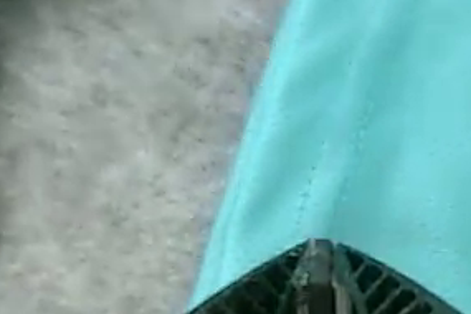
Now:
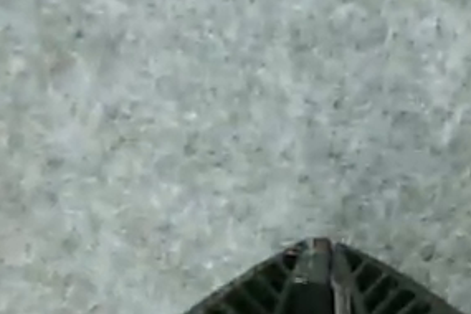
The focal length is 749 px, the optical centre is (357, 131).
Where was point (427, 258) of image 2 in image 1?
out of view
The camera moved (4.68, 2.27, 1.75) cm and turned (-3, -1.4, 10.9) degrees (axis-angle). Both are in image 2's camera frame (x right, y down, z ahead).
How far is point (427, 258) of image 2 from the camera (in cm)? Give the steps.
Same point in image 1: out of view, so can't triangulate
Depth by eye ~ 12.8 cm
